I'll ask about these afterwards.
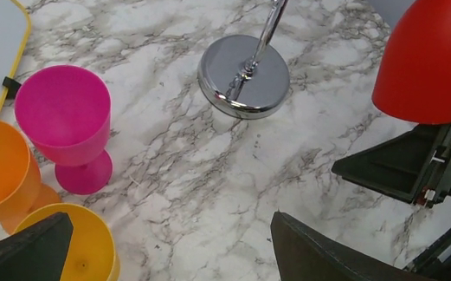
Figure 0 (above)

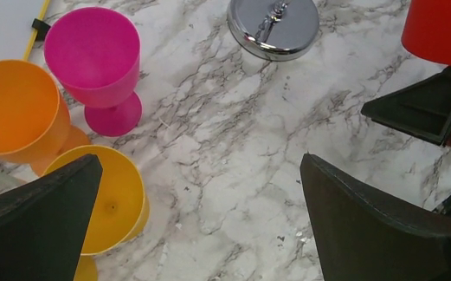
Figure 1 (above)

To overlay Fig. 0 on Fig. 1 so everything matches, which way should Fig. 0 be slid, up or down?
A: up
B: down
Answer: A
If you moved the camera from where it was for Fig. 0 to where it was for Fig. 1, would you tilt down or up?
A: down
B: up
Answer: A
